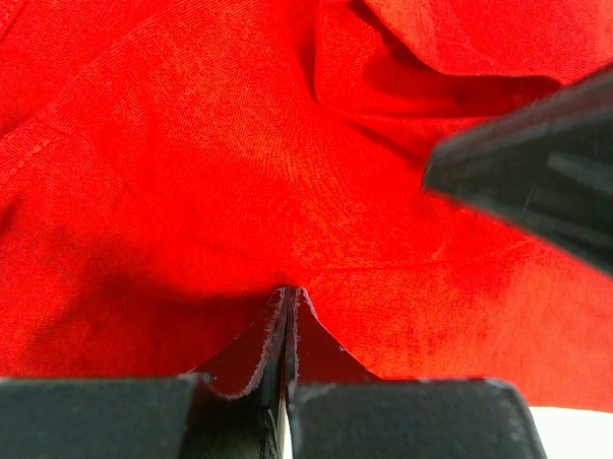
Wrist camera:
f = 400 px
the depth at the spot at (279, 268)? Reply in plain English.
The depth is 5.6 inches.
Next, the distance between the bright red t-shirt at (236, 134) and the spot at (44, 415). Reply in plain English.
roughly 4.2 inches
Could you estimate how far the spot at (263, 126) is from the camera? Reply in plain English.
Looks like 5.2 inches.
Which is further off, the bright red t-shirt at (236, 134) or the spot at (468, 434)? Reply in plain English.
I think the bright red t-shirt at (236, 134).
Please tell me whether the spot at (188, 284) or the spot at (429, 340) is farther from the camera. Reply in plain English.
I think the spot at (429, 340).
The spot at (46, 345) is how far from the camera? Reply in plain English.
The camera is 4.5 inches from the spot at (46, 345).
